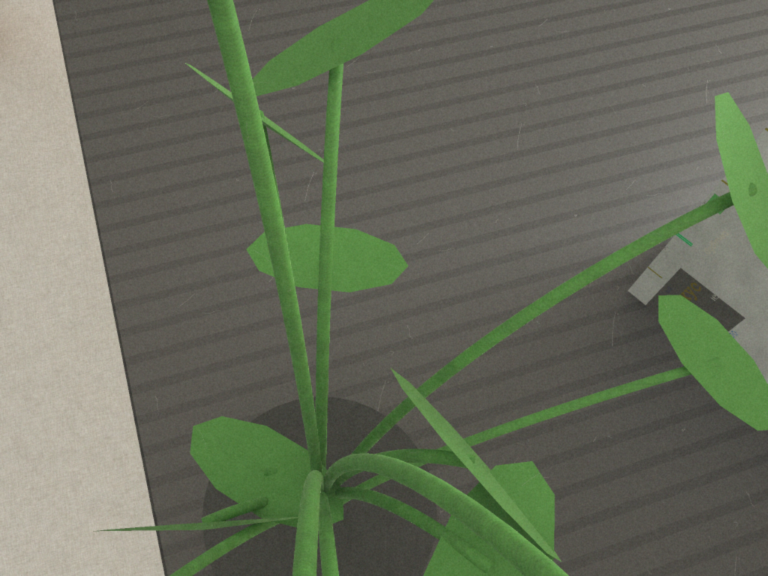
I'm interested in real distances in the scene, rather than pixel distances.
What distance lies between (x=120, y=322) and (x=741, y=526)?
0.402m

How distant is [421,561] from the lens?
33.4 cm

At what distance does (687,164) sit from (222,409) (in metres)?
0.382

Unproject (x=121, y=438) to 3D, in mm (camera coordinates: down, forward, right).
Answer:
(231, 1141, -402)

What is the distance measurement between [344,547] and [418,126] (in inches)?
12.95

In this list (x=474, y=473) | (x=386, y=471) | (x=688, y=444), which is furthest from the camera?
(x=688, y=444)

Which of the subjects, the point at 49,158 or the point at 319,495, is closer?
the point at 319,495

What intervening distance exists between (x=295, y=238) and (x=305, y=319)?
163mm

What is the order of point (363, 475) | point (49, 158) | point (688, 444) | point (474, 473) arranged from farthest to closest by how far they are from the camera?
point (49, 158) > point (688, 444) > point (363, 475) > point (474, 473)

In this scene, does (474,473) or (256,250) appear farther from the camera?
(256,250)

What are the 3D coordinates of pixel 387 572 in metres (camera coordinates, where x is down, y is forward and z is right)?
(0.127, 0.331, 0.002)

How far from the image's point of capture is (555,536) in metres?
0.436

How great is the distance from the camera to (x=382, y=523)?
339 mm

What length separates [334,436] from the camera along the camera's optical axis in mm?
355

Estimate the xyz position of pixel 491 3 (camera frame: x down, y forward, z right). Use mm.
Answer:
(-236, 617, 89)

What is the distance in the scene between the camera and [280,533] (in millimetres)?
335

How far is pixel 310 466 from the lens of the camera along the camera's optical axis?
0.277m

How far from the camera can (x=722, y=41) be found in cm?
61.6

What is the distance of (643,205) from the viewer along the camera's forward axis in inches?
21.27

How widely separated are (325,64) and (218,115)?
0.364m

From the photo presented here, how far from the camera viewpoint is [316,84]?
1.864 feet

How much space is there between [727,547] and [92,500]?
0.929m

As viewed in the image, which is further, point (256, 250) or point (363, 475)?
point (363, 475)
